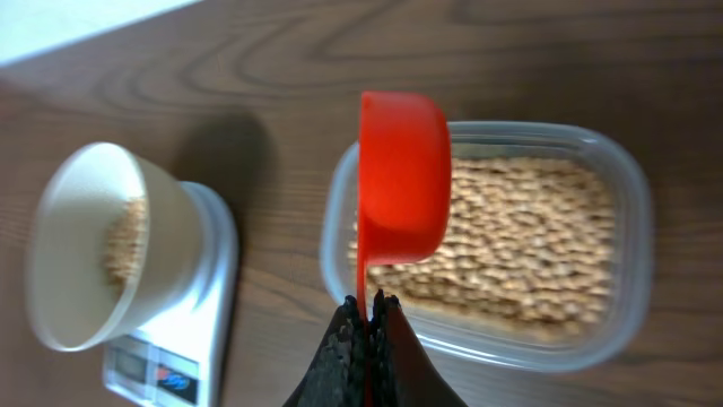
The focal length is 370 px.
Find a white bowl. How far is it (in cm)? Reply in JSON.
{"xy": [81, 315], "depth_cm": 32.0}
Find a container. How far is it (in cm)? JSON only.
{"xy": [482, 139], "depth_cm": 19.6}
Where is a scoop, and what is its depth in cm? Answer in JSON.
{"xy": [404, 156], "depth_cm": 9.9}
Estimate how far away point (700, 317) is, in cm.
19.1
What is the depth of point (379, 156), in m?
0.10
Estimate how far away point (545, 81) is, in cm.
25.0
